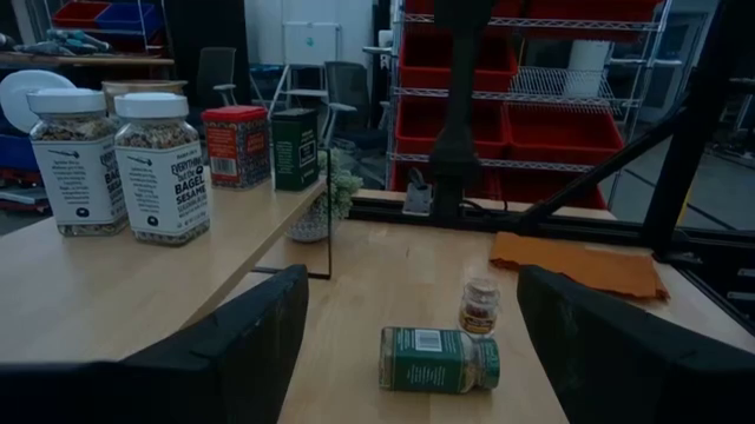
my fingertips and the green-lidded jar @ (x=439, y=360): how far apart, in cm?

The green-lidded jar @ (x=439, y=360) is 25.1 centimeters away.

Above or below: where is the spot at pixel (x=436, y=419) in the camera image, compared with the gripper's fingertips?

The spot at pixel (x=436, y=419) appears below the gripper's fingertips in the camera image.

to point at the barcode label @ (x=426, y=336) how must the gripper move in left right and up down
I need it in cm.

Just 3.2 centimeters right and 17.2 centimeters down.

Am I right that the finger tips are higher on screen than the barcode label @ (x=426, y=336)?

Yes.

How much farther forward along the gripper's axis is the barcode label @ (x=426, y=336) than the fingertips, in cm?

Around 20.0 centimeters to go.

